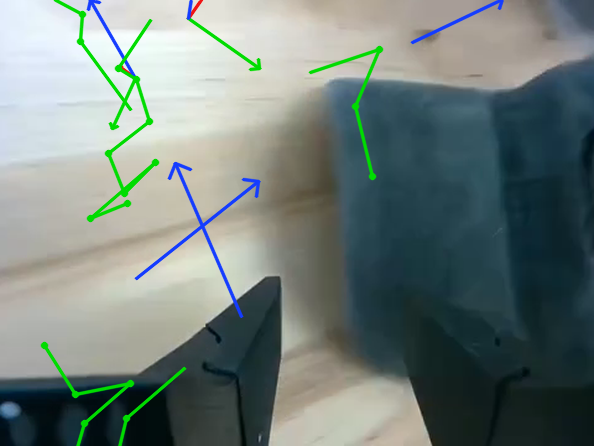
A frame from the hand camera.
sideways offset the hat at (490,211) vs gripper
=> The lateral shift required before the jaws line up with the hat at (490,211) is 76 mm right.
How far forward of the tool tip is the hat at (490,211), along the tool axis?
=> For the fingertips to be even with the hat at (490,211), the arm must advance 84 mm.
